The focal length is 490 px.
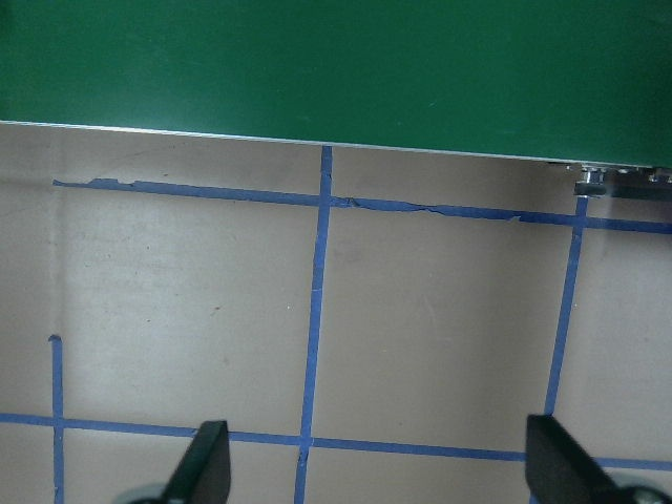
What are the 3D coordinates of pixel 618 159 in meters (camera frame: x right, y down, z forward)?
(0.216, -0.072, 0.374)

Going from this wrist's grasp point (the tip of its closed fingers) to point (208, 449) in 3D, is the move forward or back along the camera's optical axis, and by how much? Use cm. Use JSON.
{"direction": "back", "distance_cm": 3.4}

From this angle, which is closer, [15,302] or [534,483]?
[534,483]

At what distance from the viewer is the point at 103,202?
45.2cm

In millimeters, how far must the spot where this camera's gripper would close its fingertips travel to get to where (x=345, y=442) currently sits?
353

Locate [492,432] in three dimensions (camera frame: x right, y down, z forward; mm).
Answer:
(154, 179, 486)

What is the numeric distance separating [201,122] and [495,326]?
32.2cm

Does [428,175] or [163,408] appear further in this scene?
[163,408]

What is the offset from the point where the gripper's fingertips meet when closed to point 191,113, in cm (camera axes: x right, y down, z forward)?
(-12.3, -16.3, 21.1)

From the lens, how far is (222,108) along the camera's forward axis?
0.370 meters

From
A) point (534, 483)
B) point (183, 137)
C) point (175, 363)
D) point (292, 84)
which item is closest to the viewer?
point (534, 483)

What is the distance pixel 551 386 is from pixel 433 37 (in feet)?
1.129

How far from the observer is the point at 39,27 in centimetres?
36.4

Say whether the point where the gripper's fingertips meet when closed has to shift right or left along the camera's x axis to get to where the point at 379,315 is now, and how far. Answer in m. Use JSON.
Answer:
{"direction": "right", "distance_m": 0.028}

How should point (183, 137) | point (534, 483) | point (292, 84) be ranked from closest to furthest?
point (534, 483) → point (292, 84) → point (183, 137)

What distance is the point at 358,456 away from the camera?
1.606 ft

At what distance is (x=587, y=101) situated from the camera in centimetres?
37.0

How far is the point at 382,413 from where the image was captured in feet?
1.584

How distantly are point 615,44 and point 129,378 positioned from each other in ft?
1.677

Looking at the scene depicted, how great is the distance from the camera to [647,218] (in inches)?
17.92

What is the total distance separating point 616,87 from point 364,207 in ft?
0.725

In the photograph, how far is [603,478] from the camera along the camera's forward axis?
11.1cm

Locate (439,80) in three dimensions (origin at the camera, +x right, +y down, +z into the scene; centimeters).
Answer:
(7.6, -12.9, 36.8)

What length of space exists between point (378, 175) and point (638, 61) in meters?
0.220

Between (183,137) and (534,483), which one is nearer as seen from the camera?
(534,483)

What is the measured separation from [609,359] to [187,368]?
412mm

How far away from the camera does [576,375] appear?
18.81 inches
